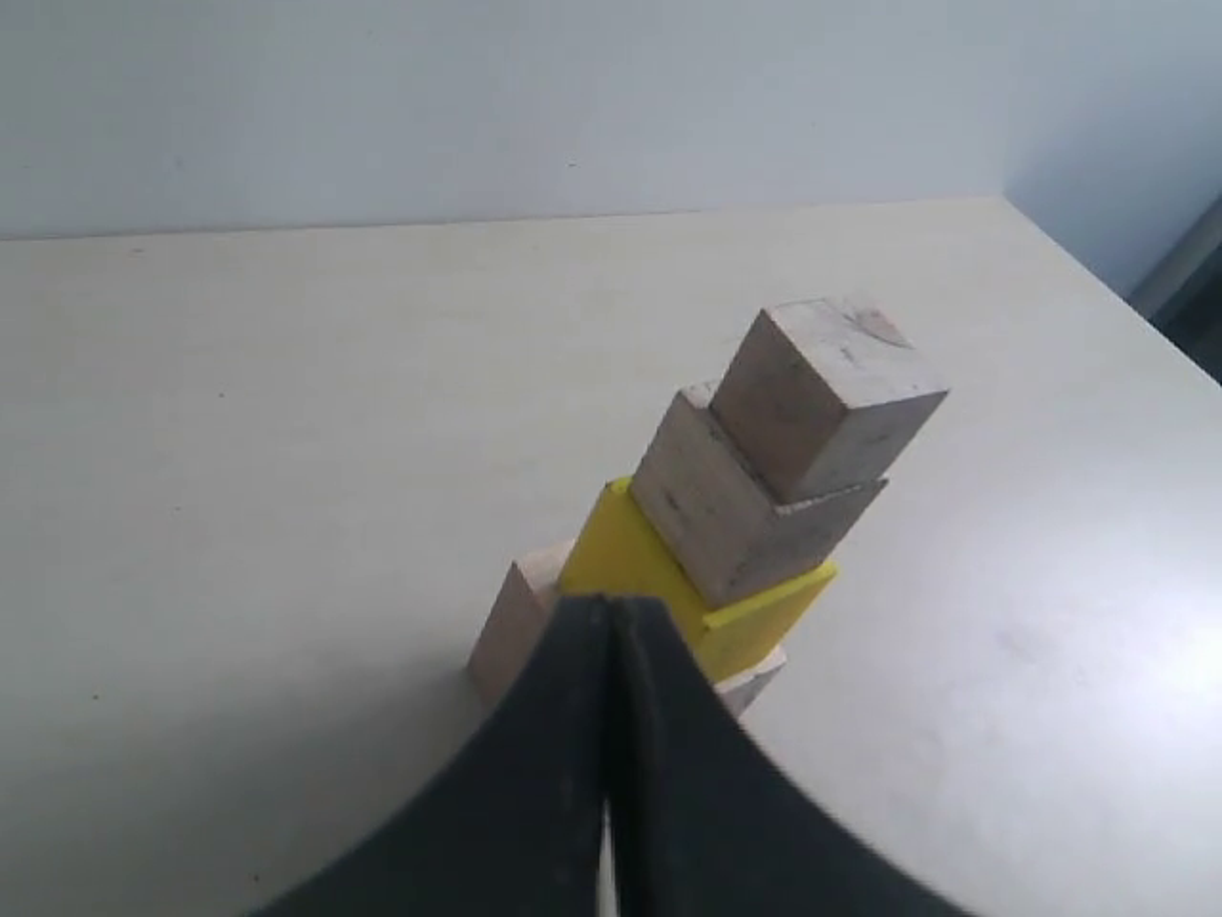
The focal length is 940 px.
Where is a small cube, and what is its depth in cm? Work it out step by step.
Position in the image: (825, 392)
Endpoints: (747, 457), (894, 329)
Span in the image = √((894 − 747)² + (457 − 329)²) = 195 px
Physical span ≈ 5.4 cm
Distance from the camera = focal length × physical span / span in the image = 940 × 5.4 / 195 = 26.0 cm
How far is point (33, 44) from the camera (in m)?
0.412
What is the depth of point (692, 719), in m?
0.086
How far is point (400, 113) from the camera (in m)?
0.534
